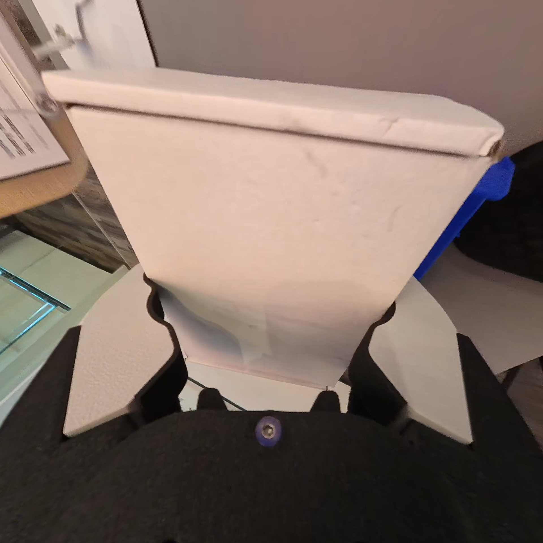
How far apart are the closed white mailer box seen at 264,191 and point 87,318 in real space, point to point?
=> ~0.077 m
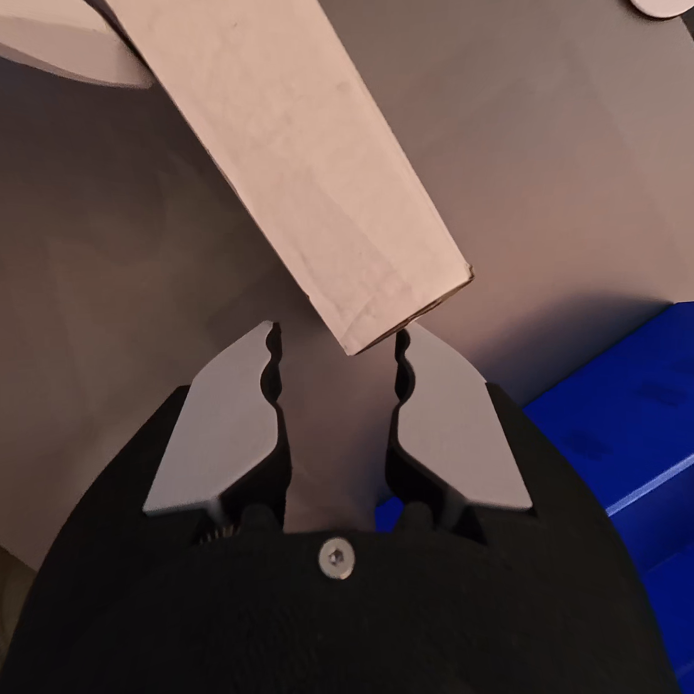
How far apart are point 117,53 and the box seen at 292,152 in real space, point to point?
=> ~0.061 m
